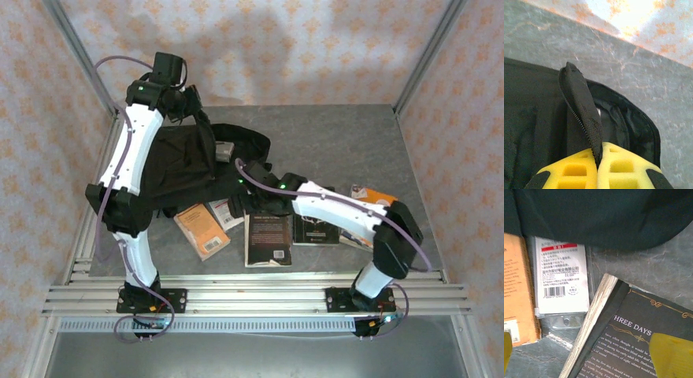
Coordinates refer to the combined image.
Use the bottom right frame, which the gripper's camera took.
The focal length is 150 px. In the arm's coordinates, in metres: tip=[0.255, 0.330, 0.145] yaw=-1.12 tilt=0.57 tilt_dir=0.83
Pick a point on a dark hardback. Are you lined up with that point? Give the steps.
Dark hardback: pixel (641, 335)
Where the gripper would land: (600, 316)
Gap right in the image ≈ 0.051 m
Gap up in the image ≈ -0.023 m
Image right, in the arm's axes = (cos(yaw), sin(yaw)) = (cos(-1.12), sin(-1.12)) = (0.436, -0.900)
Image up, in the arm's axes = (-sin(yaw), cos(yaw)) = (0.900, 0.436)
Move = gap right * image right + gap up * image up = 0.051 * (0.436, -0.900) + (-0.023) * (0.900, 0.436) = (0.002, -0.056) m
Goal = tip + move = (0.255, 0.330) + (0.002, -0.056) = (0.257, 0.274) m
Distance to move = sqrt(0.002^2 + (-0.056)^2) = 0.056 m
Lined up (within 0.02 m)? 0.056 >= 0.02, so no
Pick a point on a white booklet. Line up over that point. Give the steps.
White booklet: pixel (561, 277)
Where the gripper would land: (600, 316)
Gap right in the image ≈ -0.053 m
Gap up in the image ≈ 0.050 m
Image right, in the arm's axes = (cos(yaw), sin(yaw)) = (cos(-1.12), sin(-1.12)) = (0.436, -0.900)
Image up, in the arm's axes = (-sin(yaw), cos(yaw)) = (0.900, 0.436)
Move = gap right * image right + gap up * image up = -0.053 * (0.436, -0.900) + 0.050 * (0.900, 0.436) = (0.022, 0.070) m
Goal = tip + move = (0.255, 0.330) + (0.022, 0.070) = (0.277, 0.400) m
Distance to move = sqrt(0.022^2 + 0.070^2) = 0.073 m
Lined up before the move (within 0.02 m)? 0.073 >= 0.02, so no
